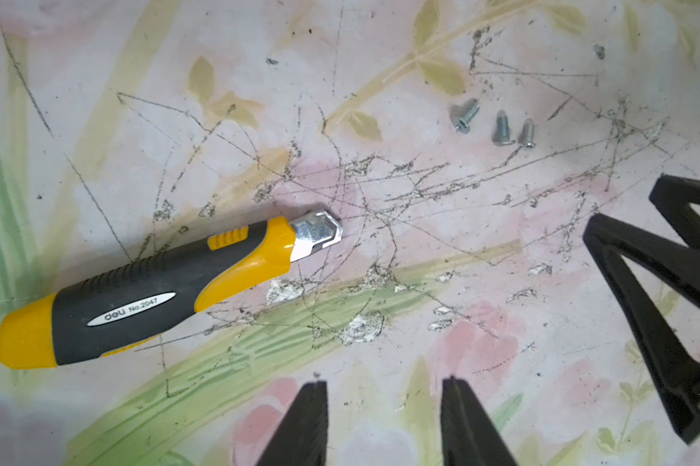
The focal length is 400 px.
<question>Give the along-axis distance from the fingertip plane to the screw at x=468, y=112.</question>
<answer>0.148 m along the approach axis.</answer>
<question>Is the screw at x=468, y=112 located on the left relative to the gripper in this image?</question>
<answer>No.</answer>
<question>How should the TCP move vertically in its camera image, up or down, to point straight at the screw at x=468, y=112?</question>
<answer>Up, as the camera sees it.</answer>
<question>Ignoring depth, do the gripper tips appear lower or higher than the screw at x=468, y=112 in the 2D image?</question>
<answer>The gripper tips are lower in the 2D image.</answer>
